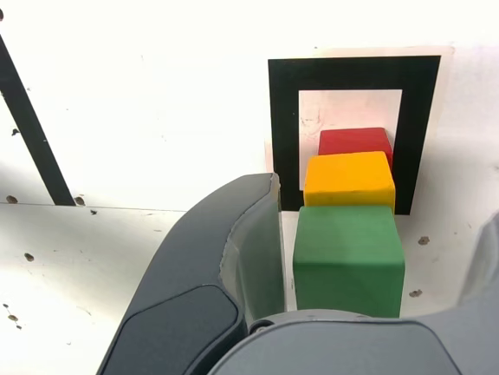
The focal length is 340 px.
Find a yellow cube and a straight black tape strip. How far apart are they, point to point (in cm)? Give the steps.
Yellow cube: at (349, 176), depth ≈ 15.1 cm
Straight black tape strip: at (30, 129), depth ≈ 24.8 cm
Gap across the image ≈ 21.8 cm
Depth gap = 24.8 - 15.1 = 9.7 cm
Total distance = sqrt(gap across the image^2 + depth gap^2) = sqrt(21.8^2 + 9.7^2) = 23.9 cm
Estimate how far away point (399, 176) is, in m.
0.23
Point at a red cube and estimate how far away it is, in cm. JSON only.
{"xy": [353, 140], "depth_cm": 20.0}
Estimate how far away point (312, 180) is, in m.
0.15
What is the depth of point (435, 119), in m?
0.20
